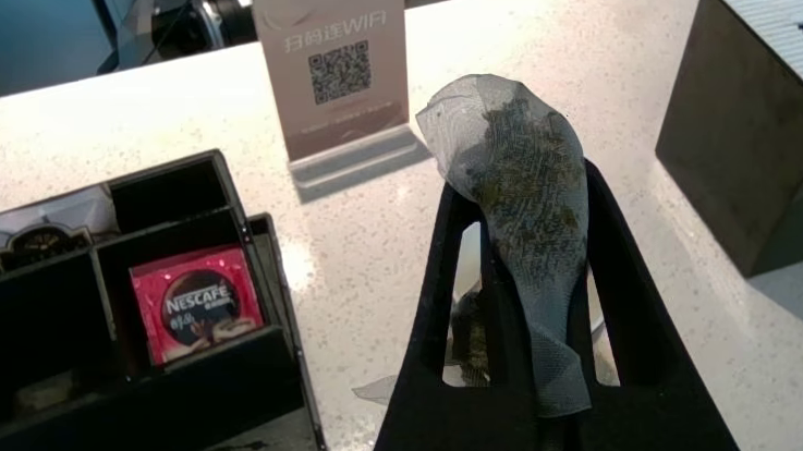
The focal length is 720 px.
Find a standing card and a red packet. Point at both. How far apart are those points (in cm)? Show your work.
Standing card: pixel (337, 64), depth ≈ 50.1 cm
Red packet: pixel (195, 315), depth ≈ 41.4 cm
Offset across the image ≈ 17.6 cm
Depth offset = 50.1 - 41.4 = 8.7 cm
Distance = √(offset across the image² + depth offset²) = √(17.6² + 8.7²) = 19.6 cm
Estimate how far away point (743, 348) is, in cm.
45.5
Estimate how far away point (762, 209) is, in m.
0.452
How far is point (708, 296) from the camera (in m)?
0.479
